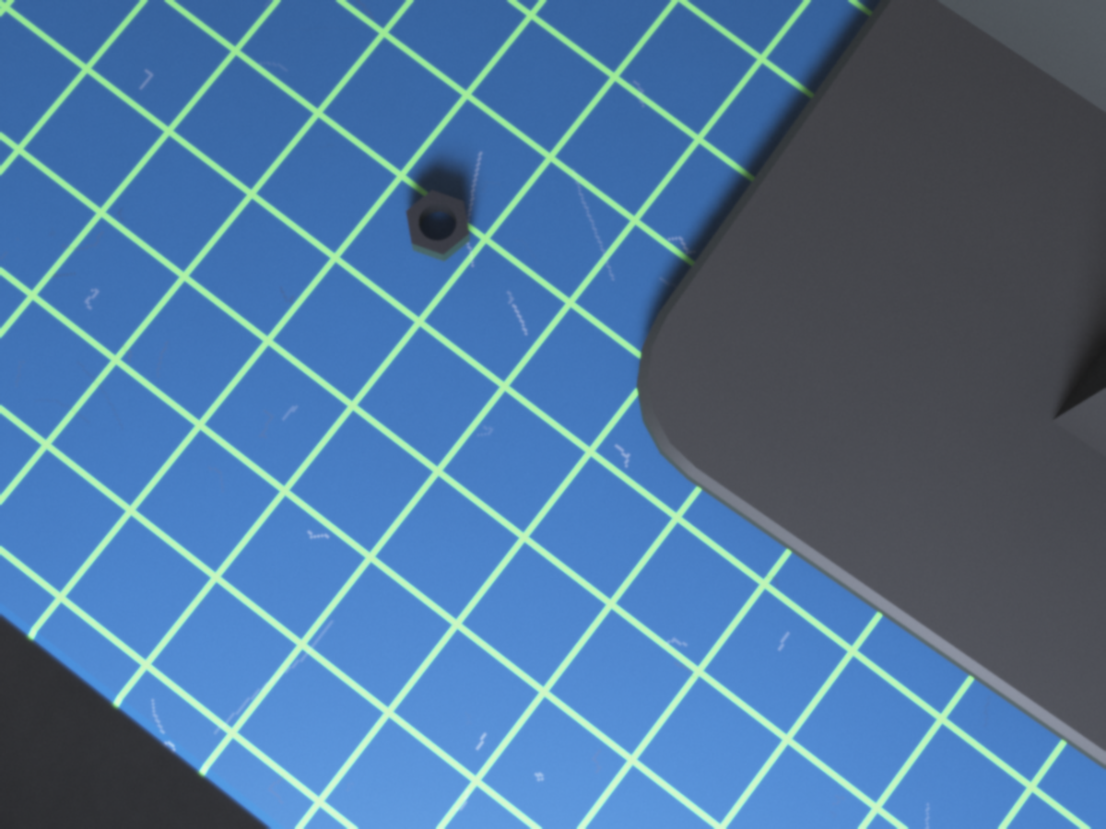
camera to point (562, 434) distance pls
Use millimeters.
447 mm
camera to point (893, 180) distance pls
Use millimeters.
447 mm
camera to point (1055, 188) distance pls
Use millimeters.
447 mm
camera to point (1052, 70) distance pls
Use millimeters.
357 mm
camera to point (24, 507) distance pls
Use millimeters.
443 mm
